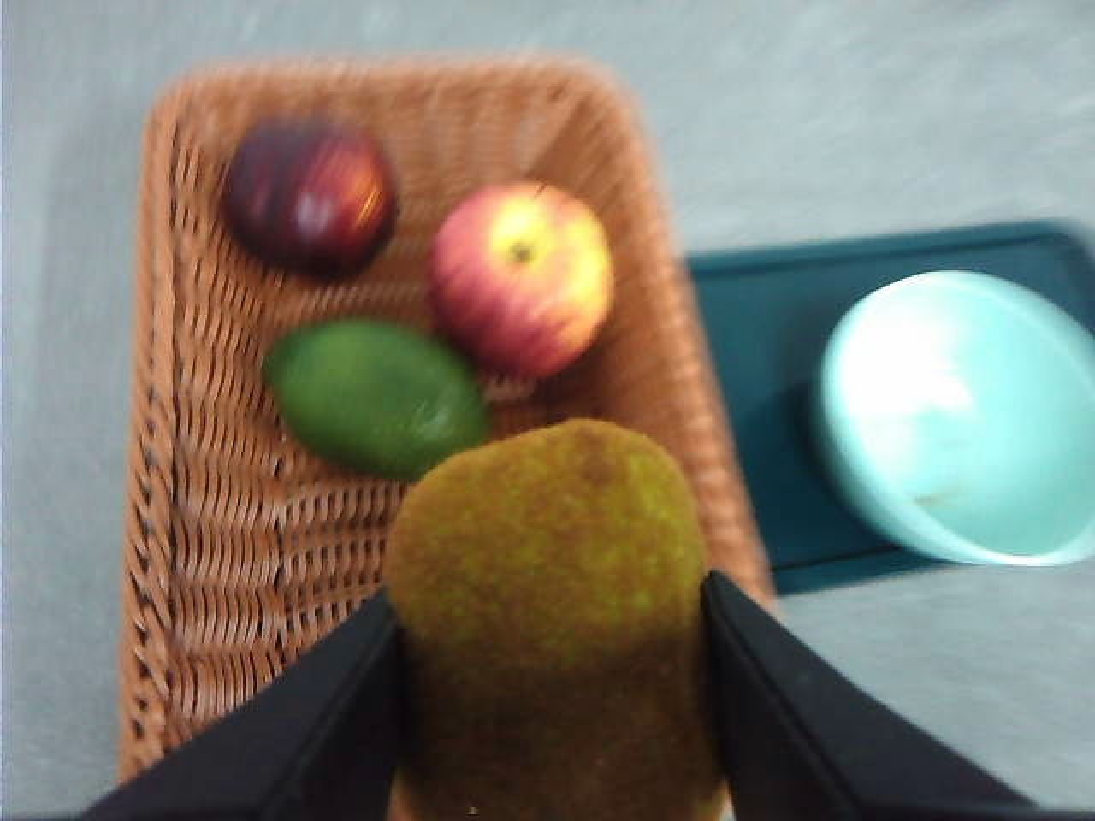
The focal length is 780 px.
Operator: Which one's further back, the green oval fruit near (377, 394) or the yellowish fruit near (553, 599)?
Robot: green oval fruit
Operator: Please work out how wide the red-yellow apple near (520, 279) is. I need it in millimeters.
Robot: 66
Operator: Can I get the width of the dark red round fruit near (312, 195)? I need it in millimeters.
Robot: 64
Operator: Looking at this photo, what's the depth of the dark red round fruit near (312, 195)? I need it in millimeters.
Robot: 288
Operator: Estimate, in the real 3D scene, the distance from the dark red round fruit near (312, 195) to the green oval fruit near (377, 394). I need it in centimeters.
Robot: 8.3
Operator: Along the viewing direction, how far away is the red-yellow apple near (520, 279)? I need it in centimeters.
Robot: 27.3
